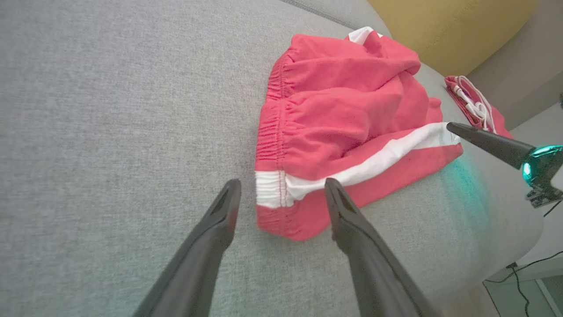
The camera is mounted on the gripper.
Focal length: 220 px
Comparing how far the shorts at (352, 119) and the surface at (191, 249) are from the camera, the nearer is the surface at (191, 249).
